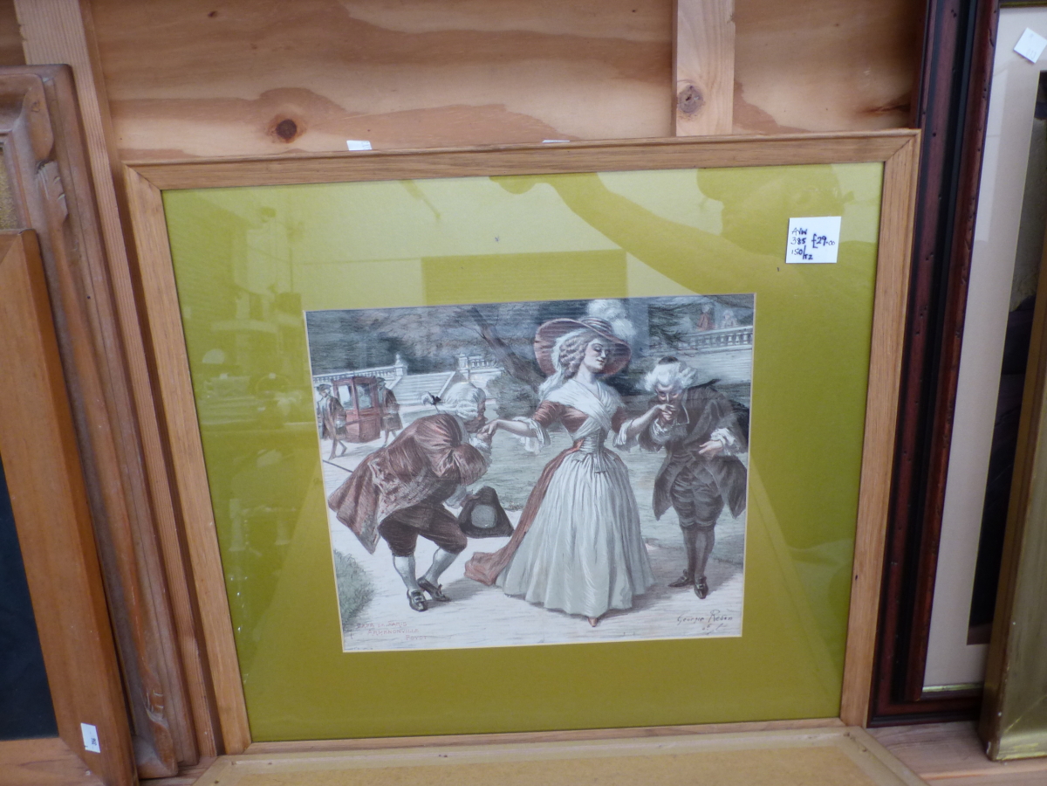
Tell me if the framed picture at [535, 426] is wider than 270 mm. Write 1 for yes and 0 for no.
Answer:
1
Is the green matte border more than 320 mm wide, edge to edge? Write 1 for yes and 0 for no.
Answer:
1
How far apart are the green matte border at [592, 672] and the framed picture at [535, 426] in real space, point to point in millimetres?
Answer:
200 mm.
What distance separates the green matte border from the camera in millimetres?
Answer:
515 mm.
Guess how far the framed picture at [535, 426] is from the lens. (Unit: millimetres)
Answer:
475 mm.
